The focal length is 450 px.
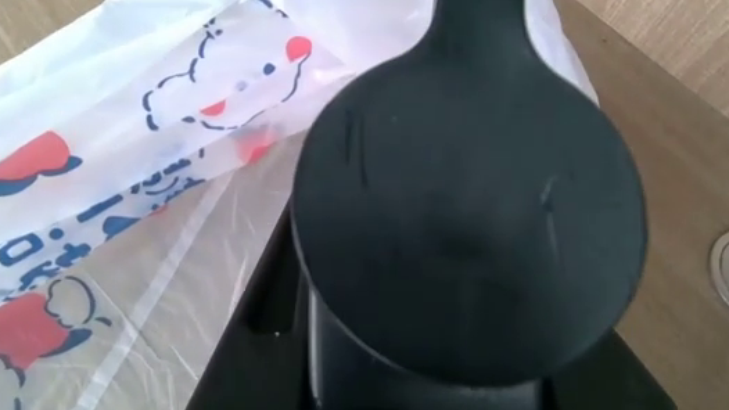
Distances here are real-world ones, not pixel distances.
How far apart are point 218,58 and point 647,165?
0.244 m

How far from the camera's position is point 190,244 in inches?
9.42

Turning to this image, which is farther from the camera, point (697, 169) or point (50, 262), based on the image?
point (697, 169)

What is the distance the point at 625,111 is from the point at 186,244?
0.268 metres

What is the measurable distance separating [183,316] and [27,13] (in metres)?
0.216

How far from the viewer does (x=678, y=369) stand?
22.6 centimetres

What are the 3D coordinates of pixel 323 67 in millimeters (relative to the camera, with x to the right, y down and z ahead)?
(-21, -69, 228)

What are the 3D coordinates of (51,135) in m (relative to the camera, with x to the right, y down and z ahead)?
(-0.109, -0.024, 0.155)

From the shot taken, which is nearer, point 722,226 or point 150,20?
point 150,20

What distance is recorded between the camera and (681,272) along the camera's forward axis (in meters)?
0.246

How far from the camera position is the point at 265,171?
0.841ft

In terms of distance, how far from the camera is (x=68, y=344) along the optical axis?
0.710ft

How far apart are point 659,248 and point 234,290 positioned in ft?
0.758

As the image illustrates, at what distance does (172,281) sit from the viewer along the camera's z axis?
0.232 m

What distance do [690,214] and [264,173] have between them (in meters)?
0.241

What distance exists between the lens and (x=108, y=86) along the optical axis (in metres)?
0.160

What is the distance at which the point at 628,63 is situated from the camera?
28.7 cm

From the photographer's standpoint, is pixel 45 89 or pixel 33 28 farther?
pixel 33 28

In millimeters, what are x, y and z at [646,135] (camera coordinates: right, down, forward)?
(168, -42, 274)

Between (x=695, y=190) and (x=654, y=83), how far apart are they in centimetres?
7.1

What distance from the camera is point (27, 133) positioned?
14.8 cm
